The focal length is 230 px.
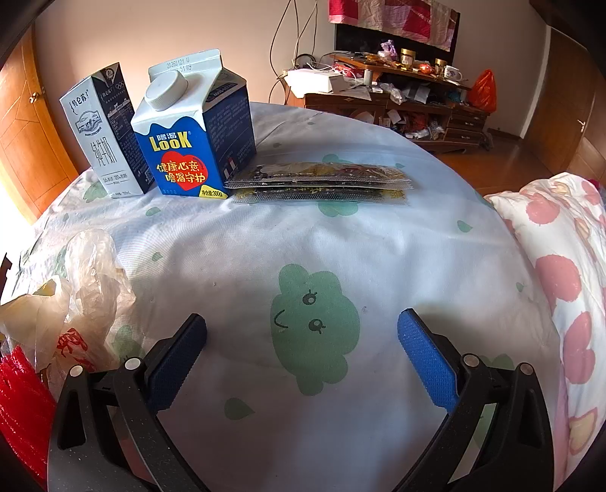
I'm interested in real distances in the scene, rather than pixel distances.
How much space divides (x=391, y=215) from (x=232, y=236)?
10.5 cm

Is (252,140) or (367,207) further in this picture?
(252,140)

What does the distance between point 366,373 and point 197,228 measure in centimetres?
13.9

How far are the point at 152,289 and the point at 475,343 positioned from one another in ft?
0.631

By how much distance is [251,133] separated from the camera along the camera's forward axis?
189mm

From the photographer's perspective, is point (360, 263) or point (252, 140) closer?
point (360, 263)

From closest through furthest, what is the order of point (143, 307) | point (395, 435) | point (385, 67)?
1. point (395, 435)
2. point (143, 307)
3. point (385, 67)

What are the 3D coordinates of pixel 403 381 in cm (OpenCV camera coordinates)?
(4.8, 6.2, 8.9)

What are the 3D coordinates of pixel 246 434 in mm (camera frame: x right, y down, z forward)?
(-24, 85, 79)

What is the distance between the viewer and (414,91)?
1063mm

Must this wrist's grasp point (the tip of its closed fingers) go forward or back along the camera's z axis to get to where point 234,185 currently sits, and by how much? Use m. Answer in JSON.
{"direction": "forward", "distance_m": 0.024}

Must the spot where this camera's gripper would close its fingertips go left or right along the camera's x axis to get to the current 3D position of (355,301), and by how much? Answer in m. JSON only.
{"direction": "right", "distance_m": 0.027}

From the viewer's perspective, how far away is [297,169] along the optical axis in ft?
0.568

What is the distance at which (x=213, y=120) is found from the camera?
0.423 ft

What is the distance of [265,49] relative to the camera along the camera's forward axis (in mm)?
1000

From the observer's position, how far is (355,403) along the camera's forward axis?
86 millimetres

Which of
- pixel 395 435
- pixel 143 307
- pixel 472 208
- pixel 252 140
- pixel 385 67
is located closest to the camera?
pixel 395 435

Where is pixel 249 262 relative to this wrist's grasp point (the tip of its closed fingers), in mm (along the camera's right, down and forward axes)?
(-31, -28, 6)

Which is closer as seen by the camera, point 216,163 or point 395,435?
point 395,435

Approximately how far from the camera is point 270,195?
168mm

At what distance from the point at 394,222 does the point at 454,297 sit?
0.061 meters

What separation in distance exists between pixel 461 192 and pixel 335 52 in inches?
58.07

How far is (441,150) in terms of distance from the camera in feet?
4.398

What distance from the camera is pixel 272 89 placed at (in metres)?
1.243

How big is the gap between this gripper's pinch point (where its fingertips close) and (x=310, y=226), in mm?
54

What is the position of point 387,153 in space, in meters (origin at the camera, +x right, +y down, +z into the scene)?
(0.081, -0.087, 0.192)

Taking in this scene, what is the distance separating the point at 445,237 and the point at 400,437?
121 millimetres
